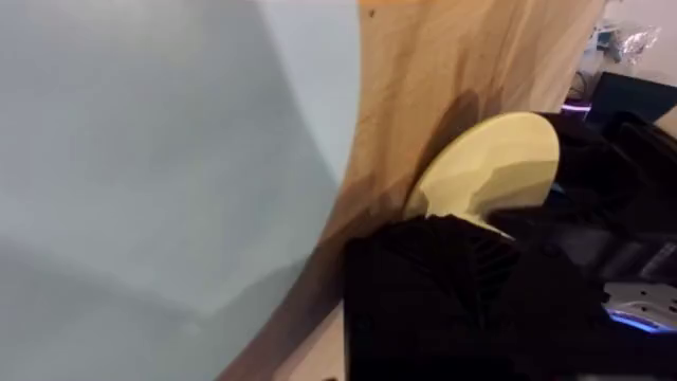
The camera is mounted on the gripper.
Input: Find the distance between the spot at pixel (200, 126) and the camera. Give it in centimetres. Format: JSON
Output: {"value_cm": 6.7}
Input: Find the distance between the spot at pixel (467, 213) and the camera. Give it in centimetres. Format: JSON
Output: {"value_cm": 20.8}
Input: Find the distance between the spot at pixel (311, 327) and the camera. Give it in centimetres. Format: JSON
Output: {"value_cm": 15.8}
